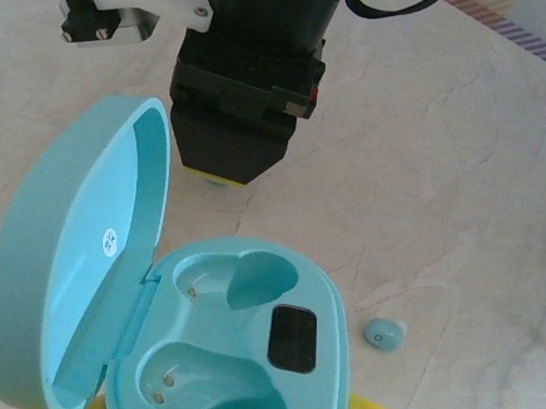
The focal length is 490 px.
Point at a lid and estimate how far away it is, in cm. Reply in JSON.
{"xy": [110, 191], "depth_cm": 9.3}
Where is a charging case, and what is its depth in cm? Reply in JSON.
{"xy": [213, 347], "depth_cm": 8.5}
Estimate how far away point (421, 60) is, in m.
0.482
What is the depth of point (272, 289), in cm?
10.8
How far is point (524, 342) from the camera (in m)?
0.320
